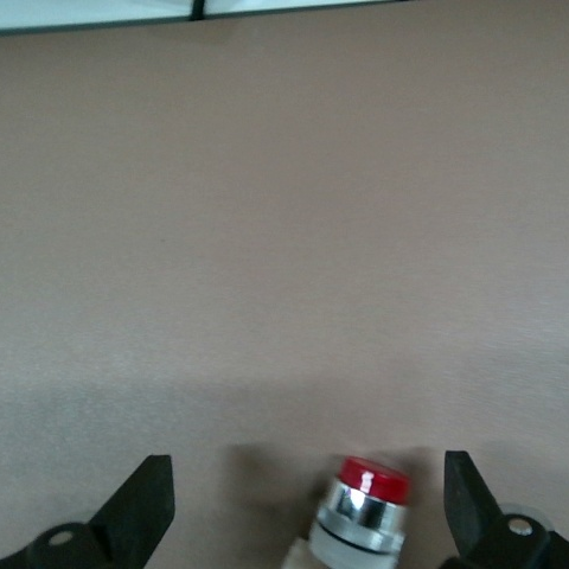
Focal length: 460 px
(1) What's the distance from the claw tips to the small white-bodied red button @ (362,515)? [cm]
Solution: 2.8 cm.
